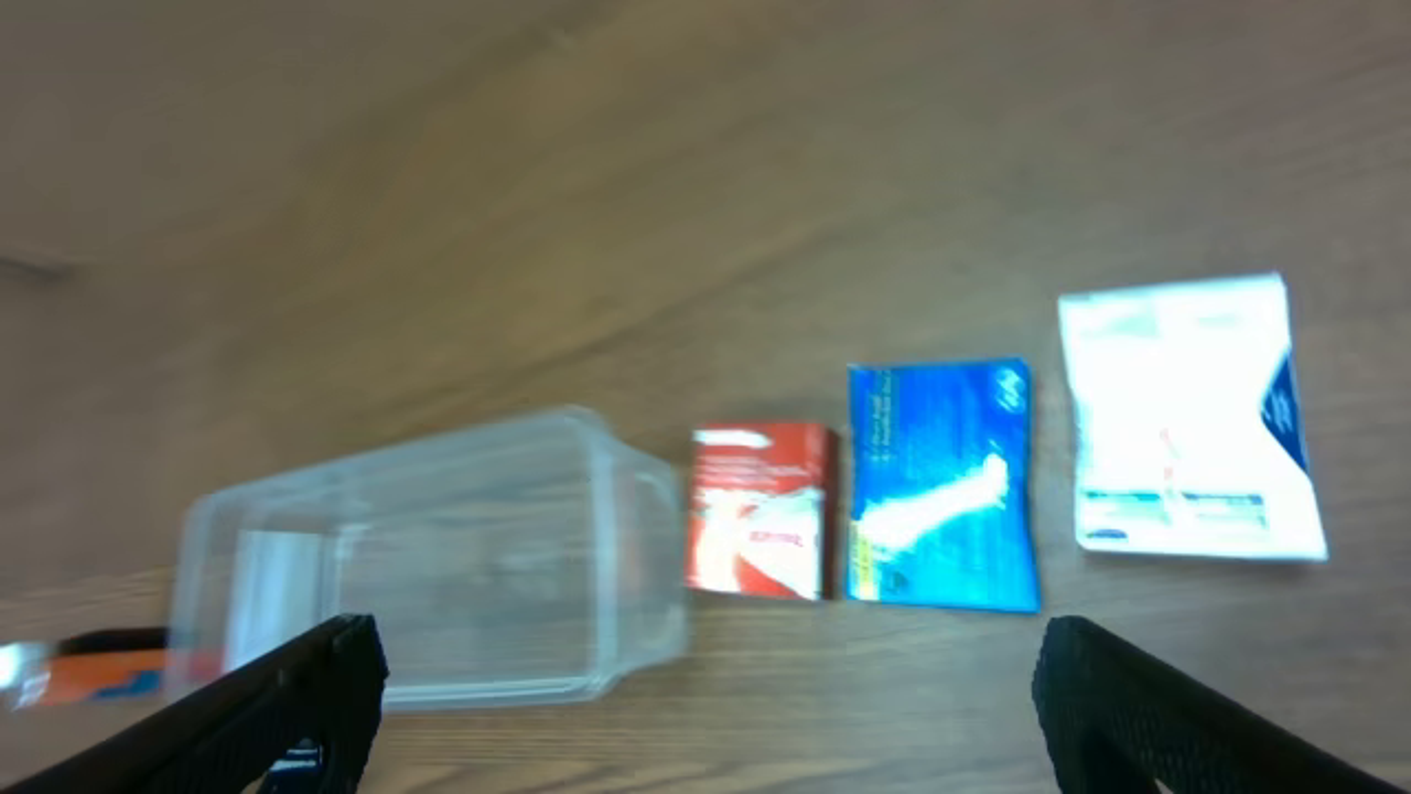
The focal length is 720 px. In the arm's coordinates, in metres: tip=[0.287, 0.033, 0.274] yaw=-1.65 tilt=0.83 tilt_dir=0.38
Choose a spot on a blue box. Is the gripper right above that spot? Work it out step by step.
Blue box: pixel (938, 543)
Spot straight below the gripper: (954, 626)
Error right in the picture ~ -0.001 m
Error up in the picture ~ 0.036 m
Picture right, in the arm's axes = (cos(yaw), sin(yaw)) = (cos(-1.65), sin(-1.65)) = (-0.079, -0.997)
Picture up, in the arm's axes = (-sin(yaw), cos(yaw)) = (0.997, -0.079)
Move = error right * picture right + error up * picture up = -0.001 * (-0.079, -0.997) + 0.036 * (0.997, -0.079) = (0.036, -0.002) m
Goal = tip + move = (0.287, 0.033) + (0.036, -0.002) = (0.323, 0.031) m
Distance to move = sqrt(0.036**2 + (-0.002)**2) = 0.036 m
Lined up (within 0.02 m)? 0.036 >= 0.02, so no
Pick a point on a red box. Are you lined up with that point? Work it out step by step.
Red box: pixel (761, 484)
Spot straight below the gripper: (954, 626)
Error right in the picture ~ -0.086 m
Error up in the picture ~ 0.068 m
Picture right, in the arm's axes = (cos(yaw), sin(yaw)) = (cos(-1.65), sin(-1.65)) = (-0.079, -0.997)
Picture up, in the arm's axes = (-sin(yaw), cos(yaw)) = (0.997, -0.079)
Move = error right * picture right + error up * picture up = -0.086 * (-0.079, -0.997) + 0.068 * (0.997, -0.079) = (0.075, 0.080) m
Goal = tip + move = (0.287, 0.033) + (0.075, 0.080) = (0.362, 0.113) m
Distance to move = sqrt(0.075**2 + 0.080**2) = 0.110 m
Lined up (within 0.02 m)? 0.110 >= 0.02, so no
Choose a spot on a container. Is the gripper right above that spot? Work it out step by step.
Container: pixel (492, 532)
Spot straight below the gripper: (954, 626)
Error right in the picture ~ -0.287 m
Error up in the picture ~ 0.053 m
Picture right, in the arm's axes = (cos(yaw), sin(yaw)) = (cos(-1.65), sin(-1.65)) = (-0.079, -0.997)
Picture up, in the arm's axes = (-sin(yaw), cos(yaw)) = (0.997, -0.079)
Move = error right * picture right + error up * picture up = -0.287 * (-0.079, -0.997) + 0.053 * (0.997, -0.079) = (0.076, 0.282) m
Goal = tip + move = (0.287, 0.033) + (0.076, 0.282) = (0.363, 0.315) m
Distance to move = sqrt(0.076**2 + 0.282**2) = 0.292 m
Lined up (within 0.02 m)? 0.292 >= 0.02, so no
